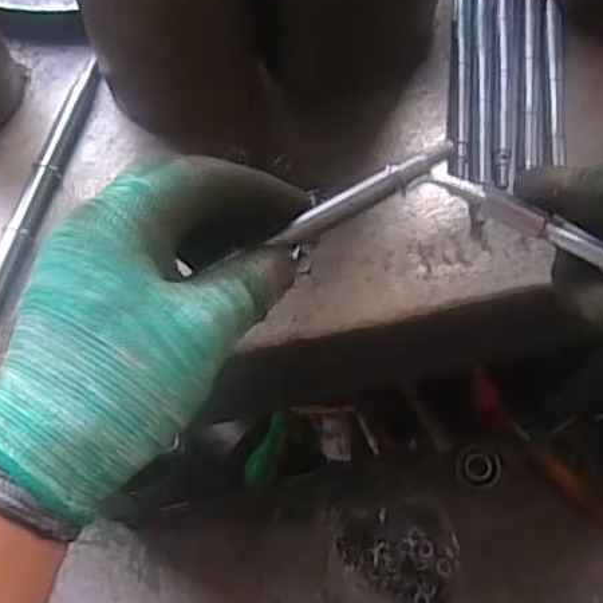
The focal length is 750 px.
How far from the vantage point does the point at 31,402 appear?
253 mm

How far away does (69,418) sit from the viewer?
0.249 m

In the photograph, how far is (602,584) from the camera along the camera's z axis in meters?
0.760

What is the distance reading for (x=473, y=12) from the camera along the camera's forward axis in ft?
1.515

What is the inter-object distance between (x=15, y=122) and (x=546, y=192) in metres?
0.305

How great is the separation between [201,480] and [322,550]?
0.143 m

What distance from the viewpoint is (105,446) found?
0.253 m

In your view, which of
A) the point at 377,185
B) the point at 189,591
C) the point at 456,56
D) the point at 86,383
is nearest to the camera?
the point at 86,383

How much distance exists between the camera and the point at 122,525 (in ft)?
2.542

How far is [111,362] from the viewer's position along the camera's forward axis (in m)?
0.253

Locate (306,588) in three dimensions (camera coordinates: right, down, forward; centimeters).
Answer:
(0.5, 28.7, 75.4)

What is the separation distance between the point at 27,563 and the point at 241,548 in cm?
53.9

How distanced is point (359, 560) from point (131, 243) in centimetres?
55.5

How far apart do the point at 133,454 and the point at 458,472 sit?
22.97 inches

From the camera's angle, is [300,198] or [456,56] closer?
[300,198]

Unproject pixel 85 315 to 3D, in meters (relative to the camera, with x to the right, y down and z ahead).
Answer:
(-0.072, 0.005, 0.255)

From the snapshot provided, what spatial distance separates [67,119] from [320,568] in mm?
519

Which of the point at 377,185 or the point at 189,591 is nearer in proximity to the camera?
the point at 377,185

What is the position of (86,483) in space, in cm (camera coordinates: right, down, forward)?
(-7.1, 6.0, 25.4)

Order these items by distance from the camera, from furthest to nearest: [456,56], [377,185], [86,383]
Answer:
[456,56]
[377,185]
[86,383]

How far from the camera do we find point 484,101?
0.437 meters

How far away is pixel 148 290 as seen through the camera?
263 millimetres

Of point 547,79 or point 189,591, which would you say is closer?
point 547,79
